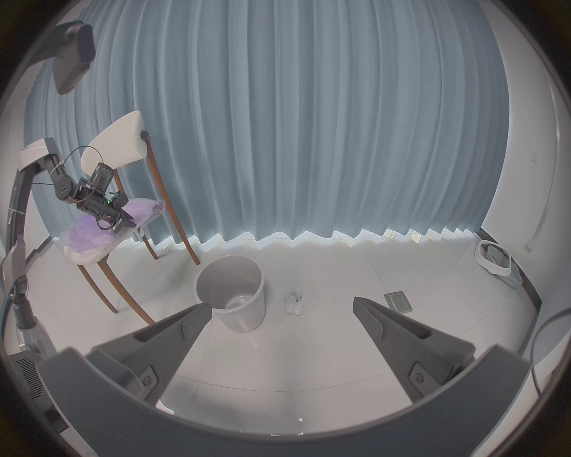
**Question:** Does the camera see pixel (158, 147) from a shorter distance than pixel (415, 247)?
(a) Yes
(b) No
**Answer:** (a) Yes

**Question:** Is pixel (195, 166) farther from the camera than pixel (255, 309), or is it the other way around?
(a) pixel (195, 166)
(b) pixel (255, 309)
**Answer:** (a) pixel (195, 166)

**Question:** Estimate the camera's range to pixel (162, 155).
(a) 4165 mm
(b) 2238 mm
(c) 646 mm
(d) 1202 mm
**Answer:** (c) 646 mm

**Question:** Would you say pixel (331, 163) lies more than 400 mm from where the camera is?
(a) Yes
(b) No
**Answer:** (a) Yes

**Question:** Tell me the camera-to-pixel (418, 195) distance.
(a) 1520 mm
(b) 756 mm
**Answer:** (b) 756 mm

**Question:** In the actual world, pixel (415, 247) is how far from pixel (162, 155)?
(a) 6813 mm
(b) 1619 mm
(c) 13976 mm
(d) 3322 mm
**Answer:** (b) 1619 mm

